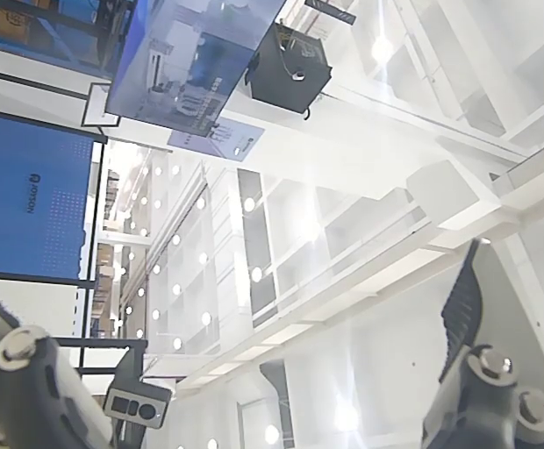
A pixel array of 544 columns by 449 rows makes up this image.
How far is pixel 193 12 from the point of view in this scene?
2.537 m

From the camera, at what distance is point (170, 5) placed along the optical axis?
2.472 m

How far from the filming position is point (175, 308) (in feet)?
21.340

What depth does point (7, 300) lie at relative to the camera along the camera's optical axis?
3.066 m

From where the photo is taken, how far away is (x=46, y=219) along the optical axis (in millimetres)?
3478

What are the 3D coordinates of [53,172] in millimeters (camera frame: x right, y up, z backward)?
(-1954, 466, -3685)

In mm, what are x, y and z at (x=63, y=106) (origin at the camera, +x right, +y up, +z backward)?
(-1872, 1060, -3705)

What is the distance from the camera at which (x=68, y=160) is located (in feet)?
12.504

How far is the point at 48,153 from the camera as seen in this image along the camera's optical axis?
12.312 ft

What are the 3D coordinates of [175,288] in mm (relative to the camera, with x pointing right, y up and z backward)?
(-1503, -995, -6540)

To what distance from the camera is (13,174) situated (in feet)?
11.516

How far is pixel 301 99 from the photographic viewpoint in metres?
4.428
